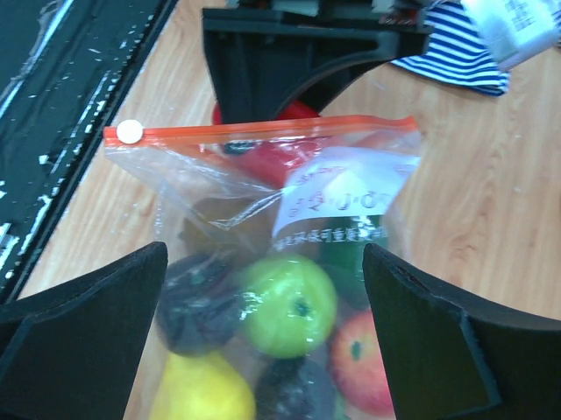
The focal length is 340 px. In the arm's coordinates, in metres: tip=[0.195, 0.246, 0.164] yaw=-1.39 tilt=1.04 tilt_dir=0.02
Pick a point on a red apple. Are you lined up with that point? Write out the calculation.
Red apple: pixel (357, 367)
Spot straight below the gripper: (224, 257)
Gap right in the picture ≈ 0.090 m
Gap up in the picture ≈ -0.080 m
Picture right, in the arm's axes = (cos(yaw), sin(yaw)) = (cos(-1.39), sin(-1.39)) = (0.180, -0.984)
Picture up, in the arm's axes = (-sin(yaw), cos(yaw)) = (0.984, 0.180)
Move = gap right × picture right + gap up × picture up = 0.090 × (0.180, -0.984) + (-0.080) × (0.984, 0.180) = (-0.063, -0.103) m
Goal = tip + move = (0.195, 0.246) + (-0.063, -0.103) = (0.132, 0.143) m
Distance to move = √((-0.063)² + (-0.103)²) = 0.121 m
Lined up (within 0.02 m)? 0.121 ≥ 0.02, so no
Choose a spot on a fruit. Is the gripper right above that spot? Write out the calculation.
Fruit: pixel (289, 293)
Spot straight below the gripper: (224, 257)
Gap right in the picture ≈ 0.036 m
Gap up in the picture ≈ -0.026 m
Picture right, in the arm's axes = (cos(yaw), sin(yaw)) = (cos(-1.39), sin(-1.39)) = (0.180, -0.984)
Picture up, in the arm's axes = (-sin(yaw), cos(yaw)) = (0.984, 0.180)
Move = gap right × picture right + gap up × picture up = 0.036 × (0.180, -0.984) + (-0.026) × (0.984, 0.180) = (-0.019, -0.040) m
Goal = tip + move = (0.195, 0.246) + (-0.019, -0.040) = (0.176, 0.206) m
Distance to move = √((-0.019)² + (-0.040)²) = 0.044 m
Lined up (within 0.02 m)? 0.044 ≥ 0.02, so no
